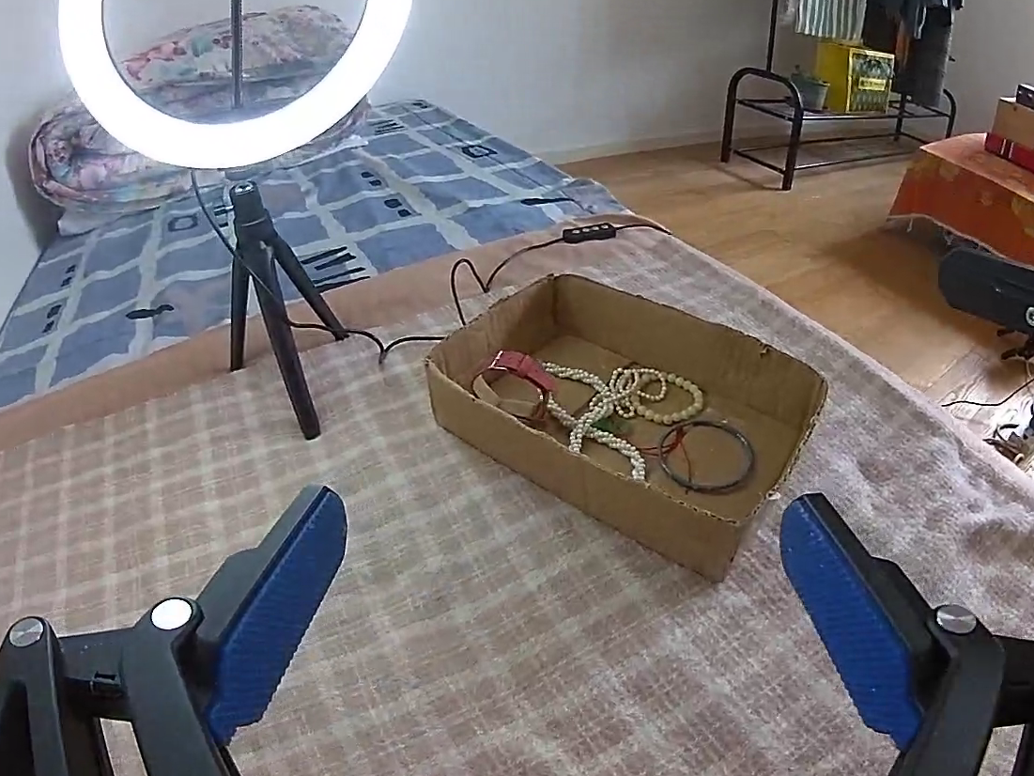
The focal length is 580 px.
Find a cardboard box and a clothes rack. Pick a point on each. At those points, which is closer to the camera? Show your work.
Cardboard box: pixel (578, 322), depth ≈ 52.1 cm
Clothes rack: pixel (797, 114), depth ≈ 168.1 cm
Comparison: 52.1 < 168.1
Closer to the camera: cardboard box
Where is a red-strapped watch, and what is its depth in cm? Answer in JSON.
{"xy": [505, 364], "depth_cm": 40.3}
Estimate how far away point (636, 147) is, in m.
2.10
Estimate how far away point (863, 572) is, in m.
0.08
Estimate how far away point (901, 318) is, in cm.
117.5
